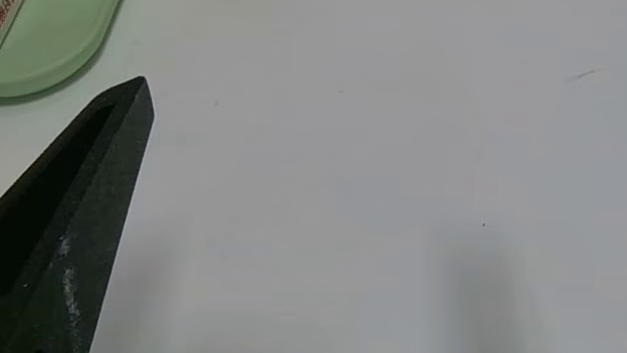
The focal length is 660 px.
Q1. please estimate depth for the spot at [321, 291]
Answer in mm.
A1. 197 millimetres

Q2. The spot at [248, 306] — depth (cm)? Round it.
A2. 20 centimetres

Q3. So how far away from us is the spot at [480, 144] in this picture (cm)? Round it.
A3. 23 centimetres

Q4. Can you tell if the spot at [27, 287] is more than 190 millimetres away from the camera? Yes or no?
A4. no

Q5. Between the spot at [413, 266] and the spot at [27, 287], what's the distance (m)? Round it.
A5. 0.14 metres

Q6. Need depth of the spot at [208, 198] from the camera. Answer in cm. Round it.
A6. 22 centimetres

